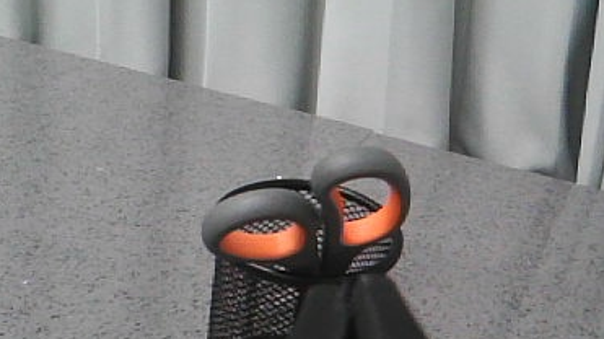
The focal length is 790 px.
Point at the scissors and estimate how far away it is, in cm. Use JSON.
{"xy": [310, 230], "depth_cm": 32.0}
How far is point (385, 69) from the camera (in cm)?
71.0
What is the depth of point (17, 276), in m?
0.457
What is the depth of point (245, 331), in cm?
34.3
